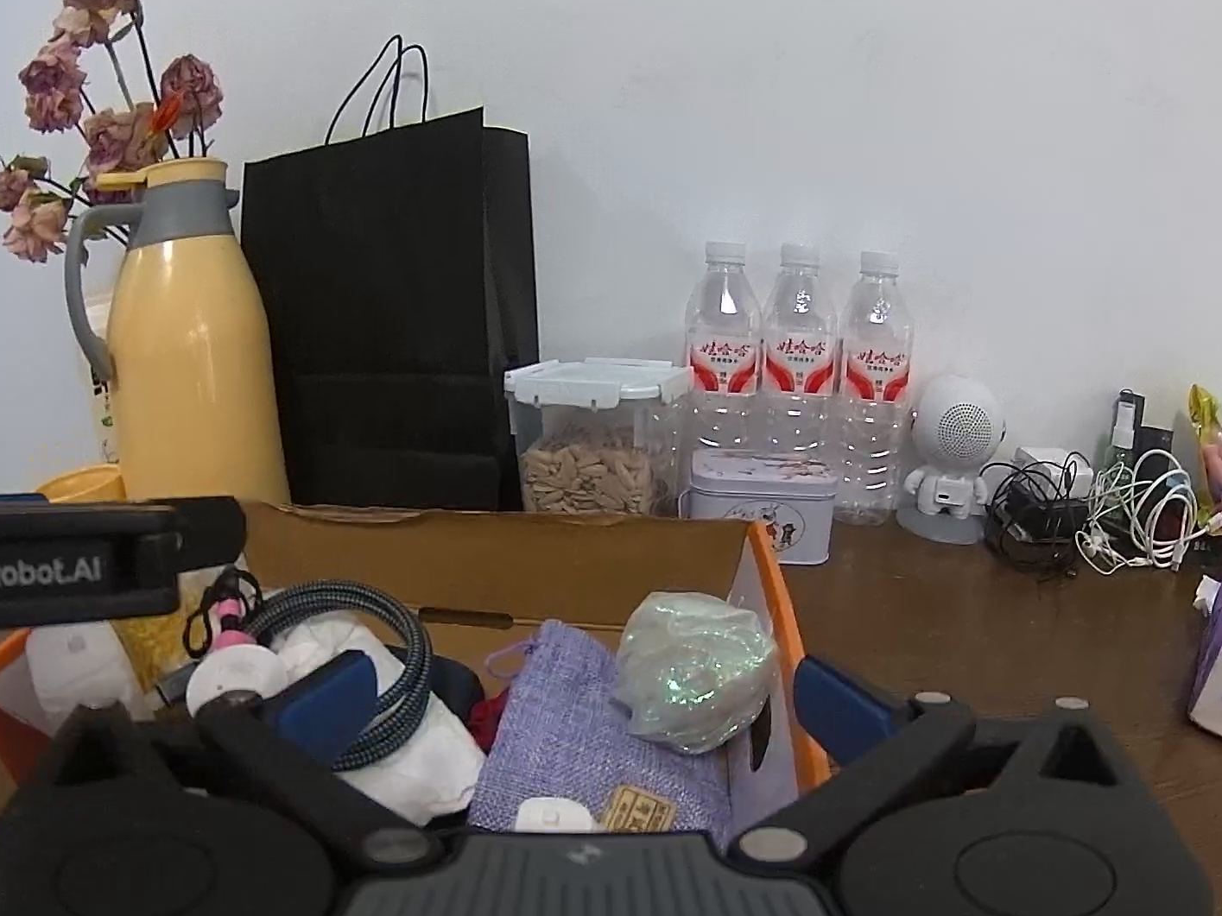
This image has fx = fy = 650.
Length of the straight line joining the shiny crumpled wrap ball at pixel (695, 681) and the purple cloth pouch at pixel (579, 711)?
4.6 cm
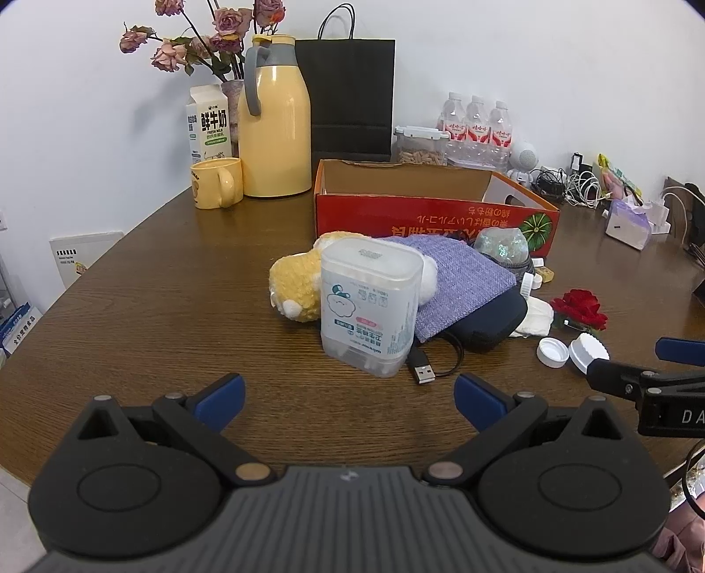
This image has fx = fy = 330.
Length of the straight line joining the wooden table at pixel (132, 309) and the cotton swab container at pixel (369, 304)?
25.2 cm
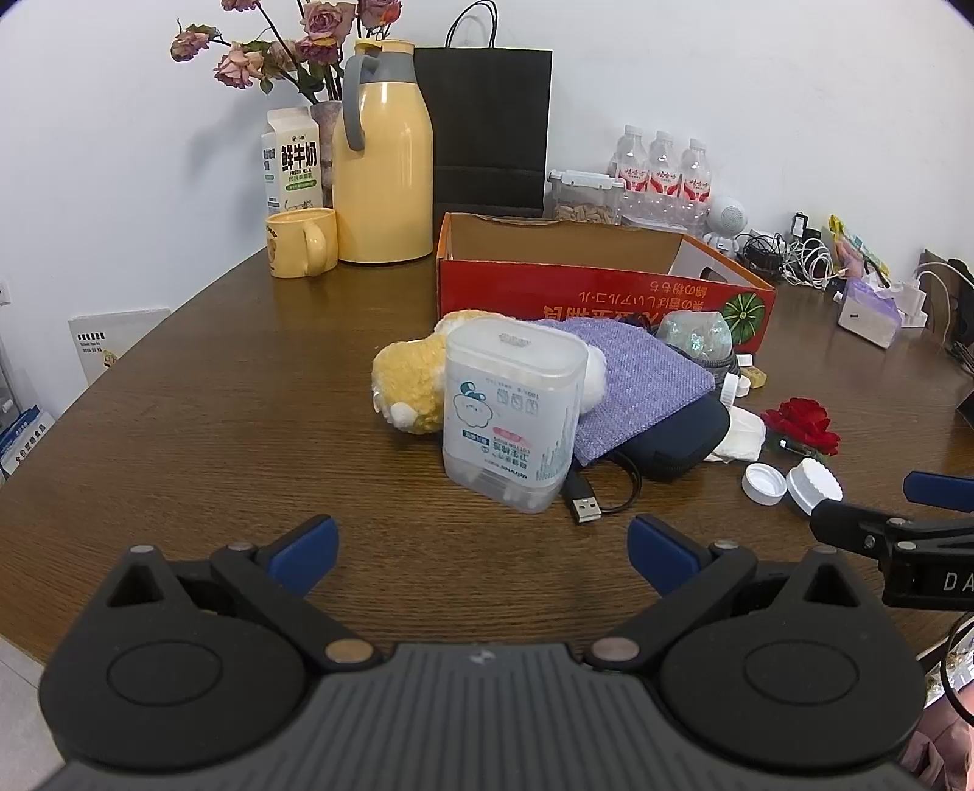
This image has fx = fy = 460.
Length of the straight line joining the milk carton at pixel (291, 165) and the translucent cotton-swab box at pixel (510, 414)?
59.2 cm
